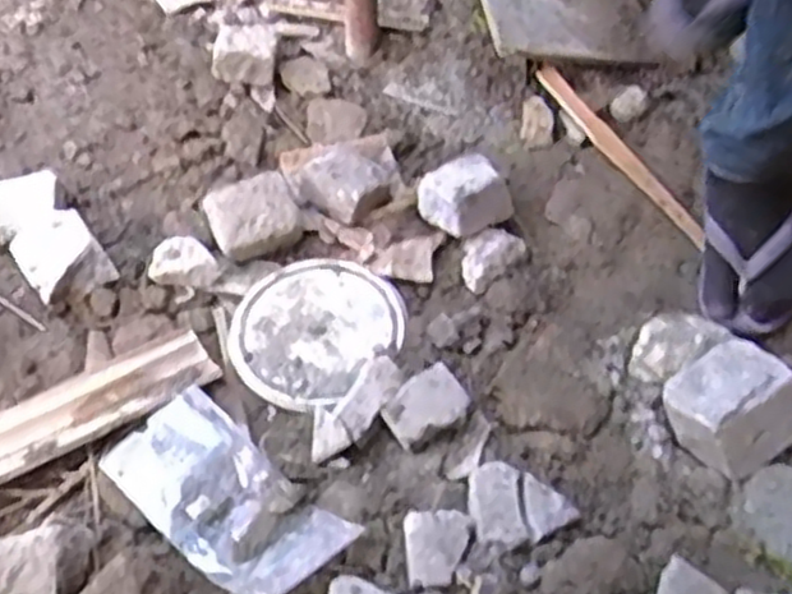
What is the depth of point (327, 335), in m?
0.919
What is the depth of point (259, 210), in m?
0.969
